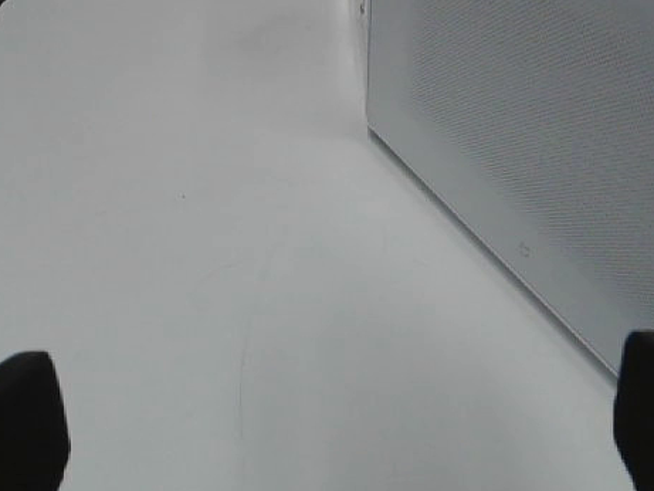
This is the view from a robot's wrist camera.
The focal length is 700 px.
Query: Estimate how far from the lens the surface at (271, 402) is. Measure in centimetres. A rough figure will do. Digits only.
Result: 37
Query: Locate the counter with one point. Not visible? Then just say "None".
Result: (175, 224)
